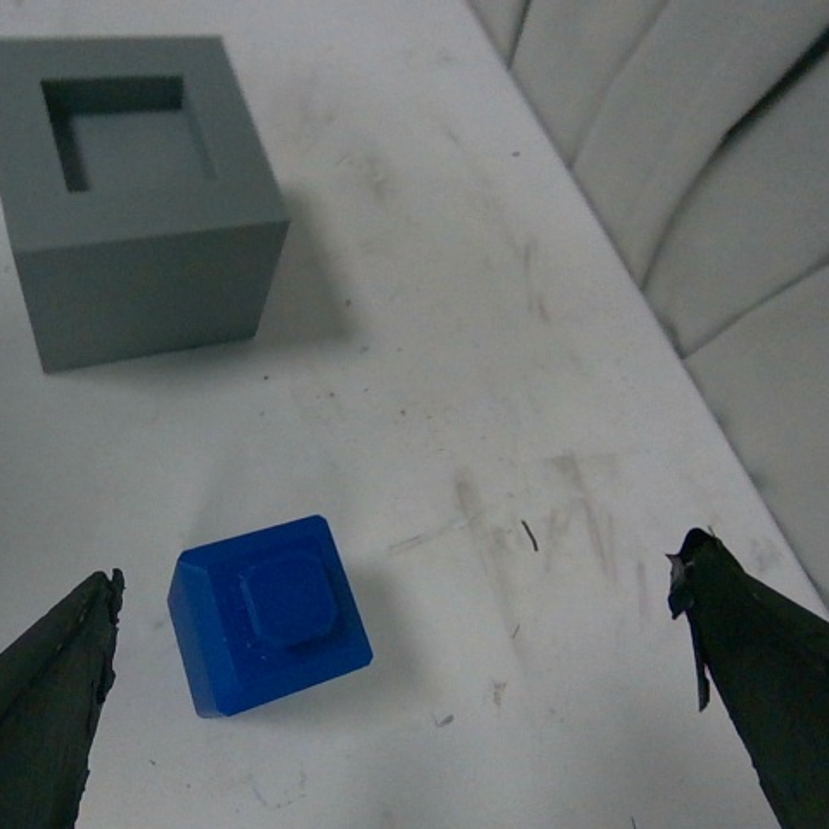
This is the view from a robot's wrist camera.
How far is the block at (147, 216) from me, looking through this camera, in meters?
0.22m
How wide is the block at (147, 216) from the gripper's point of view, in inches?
4in
